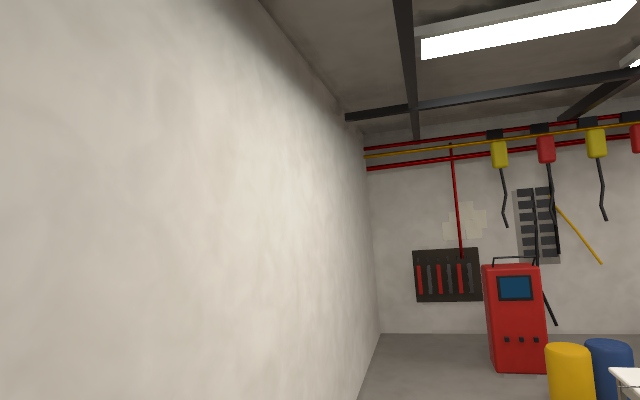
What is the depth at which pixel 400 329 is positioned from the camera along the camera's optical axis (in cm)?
722.1

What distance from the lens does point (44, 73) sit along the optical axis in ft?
3.654

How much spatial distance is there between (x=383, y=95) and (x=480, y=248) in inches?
141.09

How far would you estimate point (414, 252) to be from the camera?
23.404ft

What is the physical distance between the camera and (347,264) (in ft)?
16.282

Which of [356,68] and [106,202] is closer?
[106,202]

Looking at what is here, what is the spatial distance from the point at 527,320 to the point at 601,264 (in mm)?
2327

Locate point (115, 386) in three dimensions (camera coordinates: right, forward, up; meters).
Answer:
(-0.694, 1.252, -0.633)

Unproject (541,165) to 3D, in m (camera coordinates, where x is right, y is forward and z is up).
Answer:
(3.995, 6.652, 0.622)

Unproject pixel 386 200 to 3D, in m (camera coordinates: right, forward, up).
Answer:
(1.332, 7.385, -0.010)

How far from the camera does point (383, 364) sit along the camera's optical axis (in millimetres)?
5760

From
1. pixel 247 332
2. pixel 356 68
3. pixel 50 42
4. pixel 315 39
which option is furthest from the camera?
pixel 356 68

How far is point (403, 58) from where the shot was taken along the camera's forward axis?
3.213 meters

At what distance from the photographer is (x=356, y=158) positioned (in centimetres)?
648.6

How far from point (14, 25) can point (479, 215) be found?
23.119 feet

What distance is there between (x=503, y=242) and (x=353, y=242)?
3.142 m

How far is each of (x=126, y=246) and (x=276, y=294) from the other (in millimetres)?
1414

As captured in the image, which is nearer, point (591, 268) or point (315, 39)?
point (315, 39)

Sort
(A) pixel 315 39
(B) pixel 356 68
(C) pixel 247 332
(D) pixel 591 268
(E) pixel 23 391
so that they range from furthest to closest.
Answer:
(D) pixel 591 268 → (B) pixel 356 68 → (A) pixel 315 39 → (C) pixel 247 332 → (E) pixel 23 391

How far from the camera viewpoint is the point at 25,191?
40.48 inches

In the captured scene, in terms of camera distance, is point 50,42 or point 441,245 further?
point 441,245

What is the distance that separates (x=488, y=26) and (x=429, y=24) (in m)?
0.474

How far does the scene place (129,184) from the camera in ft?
4.581
